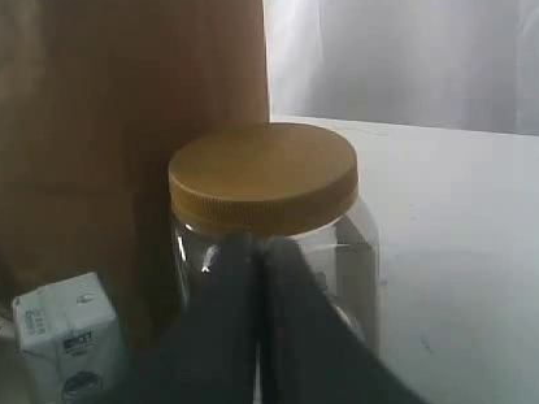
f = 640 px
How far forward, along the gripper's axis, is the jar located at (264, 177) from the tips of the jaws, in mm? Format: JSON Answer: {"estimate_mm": 167}
